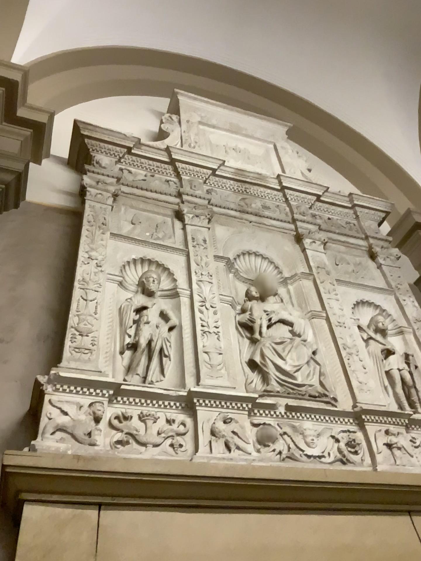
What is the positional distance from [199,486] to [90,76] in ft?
10.3

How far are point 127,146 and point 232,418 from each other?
1848 millimetres

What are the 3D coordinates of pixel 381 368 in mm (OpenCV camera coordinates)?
(898, 470, 2486)

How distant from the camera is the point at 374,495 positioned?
70.8 inches

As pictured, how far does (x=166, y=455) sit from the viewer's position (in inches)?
65.9

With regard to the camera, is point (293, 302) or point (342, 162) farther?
point (342, 162)

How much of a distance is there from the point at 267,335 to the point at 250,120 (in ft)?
7.16

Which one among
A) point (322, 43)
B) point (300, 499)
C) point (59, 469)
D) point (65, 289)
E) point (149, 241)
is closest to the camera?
point (59, 469)

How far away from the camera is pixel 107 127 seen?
10.1ft

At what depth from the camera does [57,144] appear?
9.51 feet

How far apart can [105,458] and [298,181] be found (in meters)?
2.46

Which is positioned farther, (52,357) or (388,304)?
(388,304)

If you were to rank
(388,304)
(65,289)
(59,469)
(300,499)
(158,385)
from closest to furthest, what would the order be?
1. (59,469)
2. (300,499)
3. (158,385)
4. (65,289)
5. (388,304)

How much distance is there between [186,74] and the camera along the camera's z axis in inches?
164

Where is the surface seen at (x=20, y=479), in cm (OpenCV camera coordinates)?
(-57, 60, 141)

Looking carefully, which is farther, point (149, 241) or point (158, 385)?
point (149, 241)

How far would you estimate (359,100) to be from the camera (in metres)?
4.25

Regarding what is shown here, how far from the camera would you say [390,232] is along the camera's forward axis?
353 cm

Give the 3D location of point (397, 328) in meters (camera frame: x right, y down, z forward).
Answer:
(1.07, 0.29, 2.73)

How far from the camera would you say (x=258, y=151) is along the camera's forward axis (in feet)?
11.7

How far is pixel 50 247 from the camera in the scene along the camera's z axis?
2.49m

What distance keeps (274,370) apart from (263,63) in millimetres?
3198

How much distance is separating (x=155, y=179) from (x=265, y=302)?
1.05 meters
